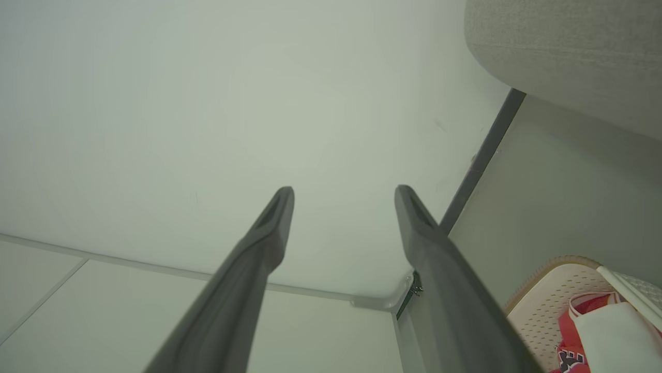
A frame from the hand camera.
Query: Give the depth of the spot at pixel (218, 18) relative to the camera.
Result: 0.56 m
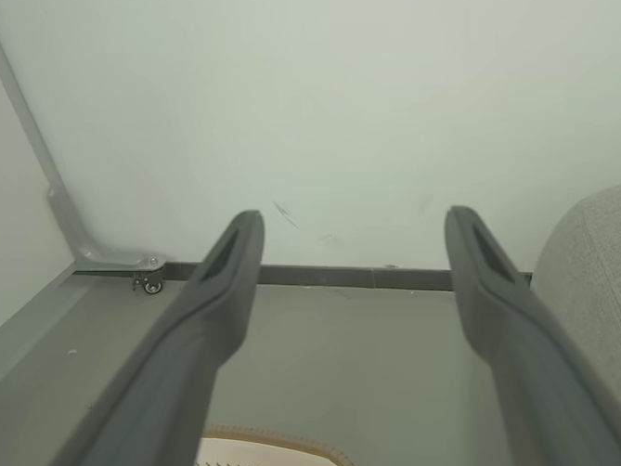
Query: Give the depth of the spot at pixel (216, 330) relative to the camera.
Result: 0.09 m
